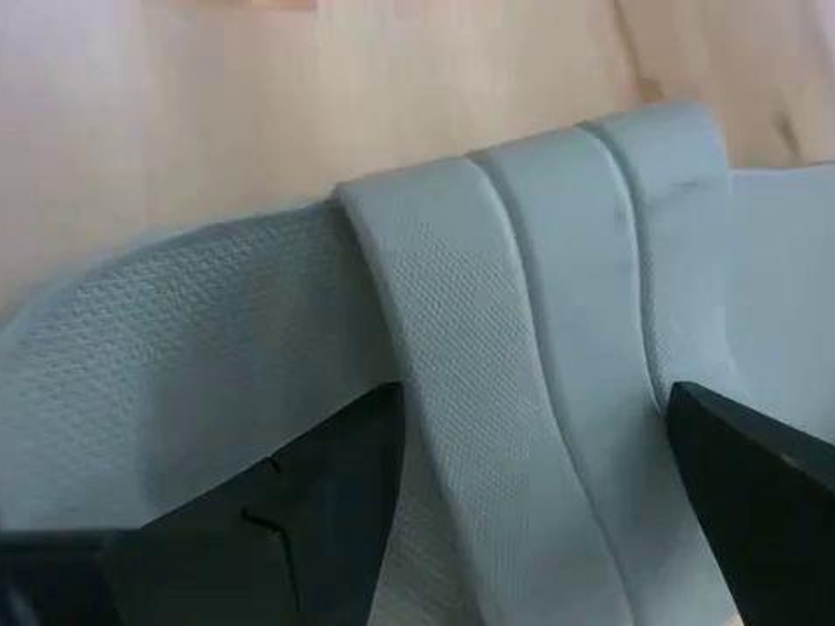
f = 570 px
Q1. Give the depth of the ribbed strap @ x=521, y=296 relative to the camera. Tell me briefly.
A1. I'd say 9.7cm.

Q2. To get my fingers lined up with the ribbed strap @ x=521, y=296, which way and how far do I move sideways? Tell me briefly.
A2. It comes to 0.7cm left.

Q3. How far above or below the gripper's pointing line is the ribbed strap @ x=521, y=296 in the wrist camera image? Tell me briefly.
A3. Estimate: 2.4cm up.

